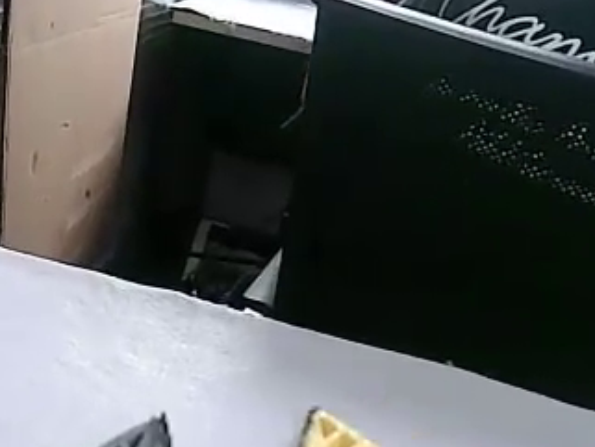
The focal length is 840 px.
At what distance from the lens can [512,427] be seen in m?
0.380

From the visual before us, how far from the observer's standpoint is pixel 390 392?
0.375m

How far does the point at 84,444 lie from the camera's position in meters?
0.296

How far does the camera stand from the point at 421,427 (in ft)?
1.185

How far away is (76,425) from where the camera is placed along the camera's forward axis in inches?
11.89

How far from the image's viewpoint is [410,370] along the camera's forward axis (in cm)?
39.2

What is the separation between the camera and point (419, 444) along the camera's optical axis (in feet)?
1.153

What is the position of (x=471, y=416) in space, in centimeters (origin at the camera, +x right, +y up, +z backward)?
(7.7, -8.6, -37.8)

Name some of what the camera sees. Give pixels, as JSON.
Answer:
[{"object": "black mesh chair", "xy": [531, 206]}, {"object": "cardboard sheet", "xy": [78, 39]}]

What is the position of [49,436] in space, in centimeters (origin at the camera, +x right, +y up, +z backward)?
(-8.9, -7.7, -29.4)

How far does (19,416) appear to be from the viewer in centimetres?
29.8
